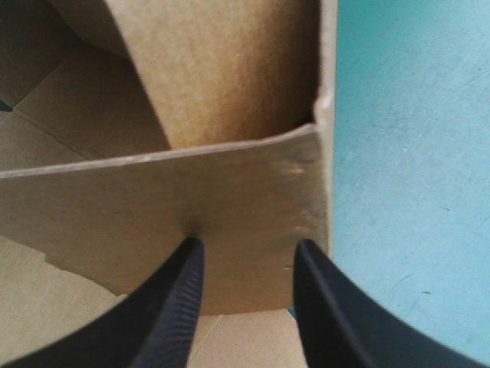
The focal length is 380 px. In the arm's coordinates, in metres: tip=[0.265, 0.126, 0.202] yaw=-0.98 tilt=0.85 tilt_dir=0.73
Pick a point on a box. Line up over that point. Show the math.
Box: at (155, 129)
Where the gripper would land: (270, 303)
Offset right in the picture ≈ -0.093 m
Offset up in the picture ≈ 0.137 m
Picture right, in the arm's axes = (cos(yaw), sin(yaw)) = (cos(-0.98), sin(-0.98)) = (0.557, -0.830)
Picture up, in the arm's axes = (-sin(yaw), cos(yaw)) = (0.830, 0.557)
Move = offset right · picture right + offset up · picture up = -0.093 · (0.557, -0.830) + 0.137 · (0.830, 0.557) = (0.062, 0.153) m
Target = tip + move = (0.265, 0.126) + (0.062, 0.153) = (0.327, 0.279) m
Length of the move = √(0.062² + 0.153²) = 0.165 m
Lined up already (within 0.02 m)? 0.165 ≥ 0.02, so no
